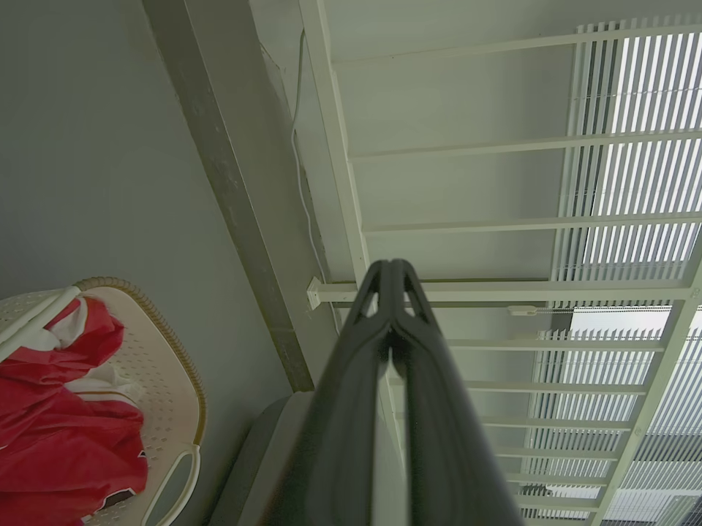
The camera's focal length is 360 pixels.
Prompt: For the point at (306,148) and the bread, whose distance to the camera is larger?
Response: Not found.

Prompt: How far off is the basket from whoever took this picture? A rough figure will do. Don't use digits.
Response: Four hundred eighty-five millimetres.

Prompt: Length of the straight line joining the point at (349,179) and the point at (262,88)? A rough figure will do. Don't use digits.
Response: Two hundred eighty-six millimetres.

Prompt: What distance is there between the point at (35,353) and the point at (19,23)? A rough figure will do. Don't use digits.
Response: Three hundred eighty-four millimetres.

